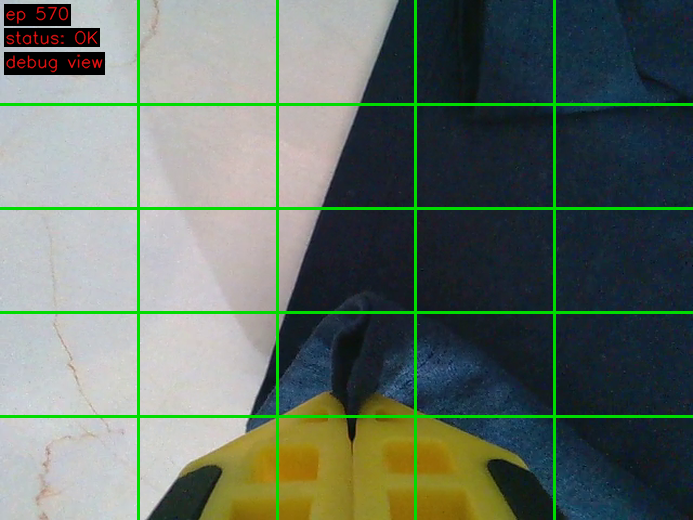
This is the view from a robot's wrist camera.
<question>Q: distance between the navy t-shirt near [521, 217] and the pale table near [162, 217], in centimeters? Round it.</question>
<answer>14 centimetres.</answer>
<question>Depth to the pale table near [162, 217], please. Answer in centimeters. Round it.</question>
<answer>16 centimetres.</answer>
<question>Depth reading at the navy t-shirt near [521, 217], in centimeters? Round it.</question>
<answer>16 centimetres.</answer>
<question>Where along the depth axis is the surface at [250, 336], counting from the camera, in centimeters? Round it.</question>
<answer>16 centimetres.</answer>
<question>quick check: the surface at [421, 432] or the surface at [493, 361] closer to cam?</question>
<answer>The surface at [421, 432].</answer>
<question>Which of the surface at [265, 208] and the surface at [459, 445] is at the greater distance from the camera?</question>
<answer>The surface at [265, 208].</answer>
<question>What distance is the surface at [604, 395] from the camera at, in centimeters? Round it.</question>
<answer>16 centimetres.</answer>
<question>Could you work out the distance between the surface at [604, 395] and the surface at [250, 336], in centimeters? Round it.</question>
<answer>14 centimetres.</answer>
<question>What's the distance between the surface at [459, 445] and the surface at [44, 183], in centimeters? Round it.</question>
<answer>18 centimetres.</answer>
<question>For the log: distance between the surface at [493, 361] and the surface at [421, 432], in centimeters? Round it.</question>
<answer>10 centimetres.</answer>
